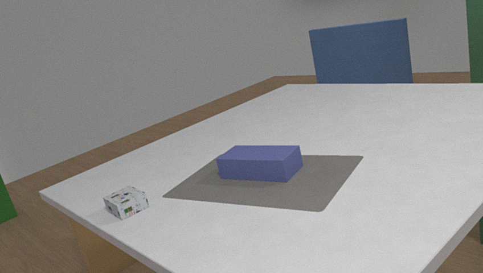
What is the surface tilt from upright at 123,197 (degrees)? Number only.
90
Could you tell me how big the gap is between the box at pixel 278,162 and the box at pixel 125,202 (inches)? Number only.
7.7
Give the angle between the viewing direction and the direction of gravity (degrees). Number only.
73
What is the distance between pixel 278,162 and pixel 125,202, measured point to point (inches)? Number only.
14.8
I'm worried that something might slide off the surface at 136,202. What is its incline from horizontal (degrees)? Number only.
90
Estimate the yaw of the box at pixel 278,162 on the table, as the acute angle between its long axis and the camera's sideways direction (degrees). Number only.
32
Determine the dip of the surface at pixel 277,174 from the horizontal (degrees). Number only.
90
